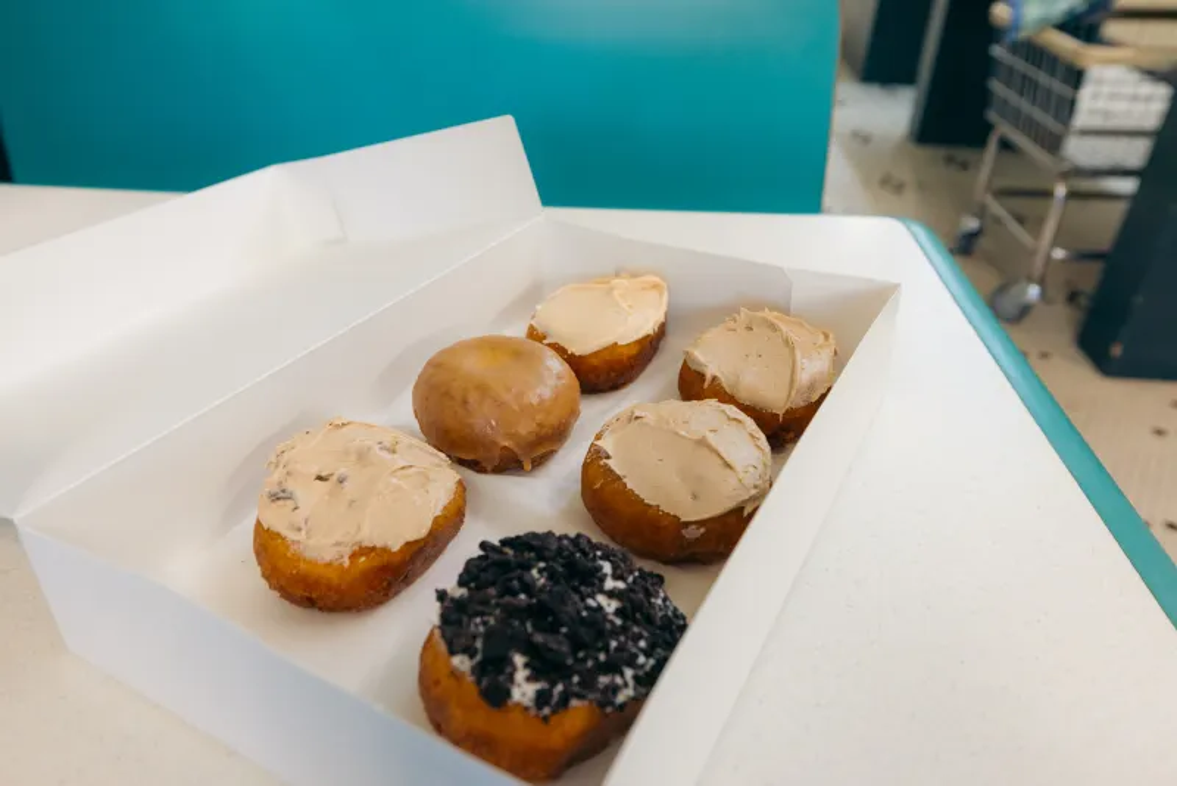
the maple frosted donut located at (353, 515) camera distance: 45 cm
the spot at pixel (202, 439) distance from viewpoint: 47 cm
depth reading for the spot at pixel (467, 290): 61 cm
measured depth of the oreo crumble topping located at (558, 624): 38 cm
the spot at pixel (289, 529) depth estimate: 44 cm
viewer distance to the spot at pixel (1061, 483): 50 cm
